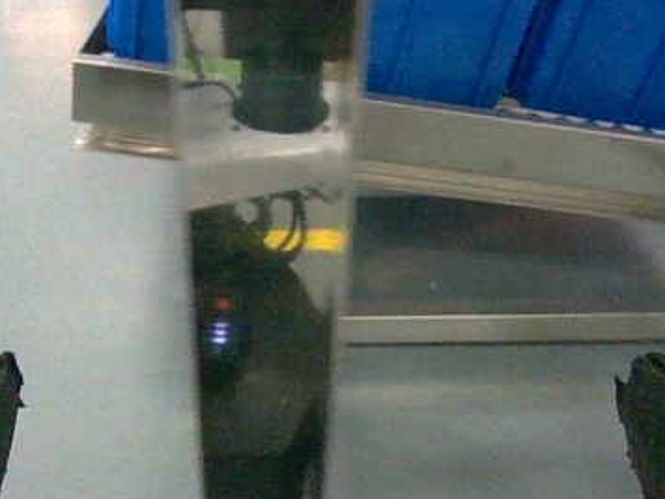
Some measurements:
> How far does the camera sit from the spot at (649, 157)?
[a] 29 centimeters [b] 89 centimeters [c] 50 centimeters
b
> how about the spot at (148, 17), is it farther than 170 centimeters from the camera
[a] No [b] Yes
a
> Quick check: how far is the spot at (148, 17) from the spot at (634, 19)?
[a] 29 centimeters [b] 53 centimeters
b
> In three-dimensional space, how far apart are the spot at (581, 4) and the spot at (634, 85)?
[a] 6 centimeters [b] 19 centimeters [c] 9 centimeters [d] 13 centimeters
d
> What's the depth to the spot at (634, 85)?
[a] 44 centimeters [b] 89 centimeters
b
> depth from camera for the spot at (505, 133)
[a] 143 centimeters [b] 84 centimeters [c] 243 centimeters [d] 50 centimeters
b
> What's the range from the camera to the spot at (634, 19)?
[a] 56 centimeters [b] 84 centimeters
b
